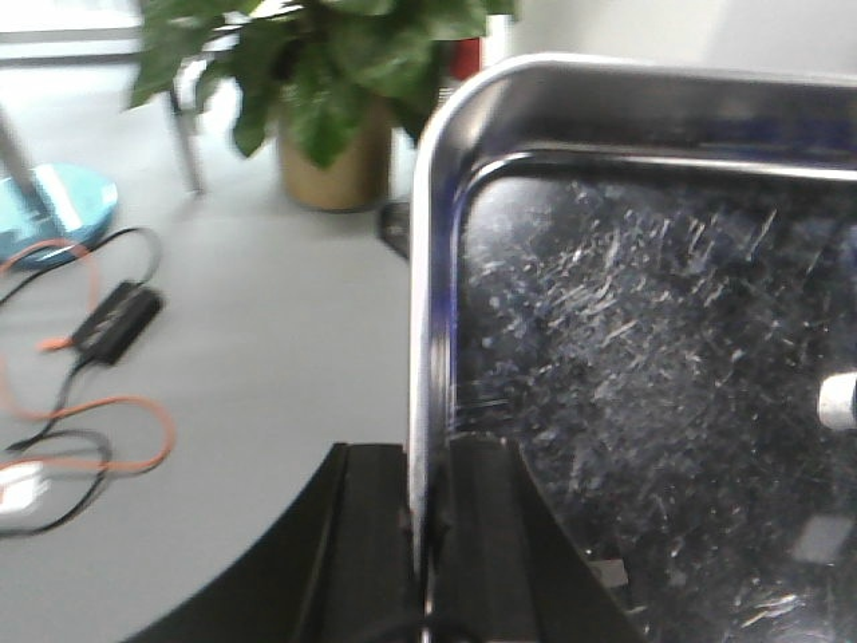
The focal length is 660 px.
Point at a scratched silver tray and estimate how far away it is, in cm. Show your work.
Pixel: (635, 248)
Endpoints: (632, 64), (632, 614)
Size in pixels = 614 - 64 = 550 px
Real size ≈ 14.2 cm
Depth = focal length · real size / size in pixels = 660 · 14.2 / 550 = 17.0 cm
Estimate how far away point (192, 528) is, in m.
1.113
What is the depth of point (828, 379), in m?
0.192
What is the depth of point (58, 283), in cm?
160.7
